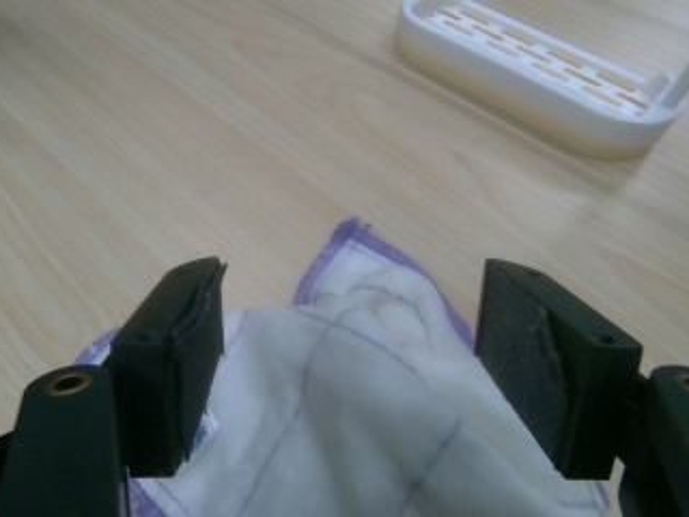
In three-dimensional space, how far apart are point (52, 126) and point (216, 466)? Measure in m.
~0.206 m
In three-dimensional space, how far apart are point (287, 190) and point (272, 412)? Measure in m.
~0.117 m
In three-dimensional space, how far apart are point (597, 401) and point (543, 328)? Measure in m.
~0.014 m
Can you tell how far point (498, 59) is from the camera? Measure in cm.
~26.2 cm
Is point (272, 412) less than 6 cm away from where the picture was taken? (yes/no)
no
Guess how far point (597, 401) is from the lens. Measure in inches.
~2.8 in
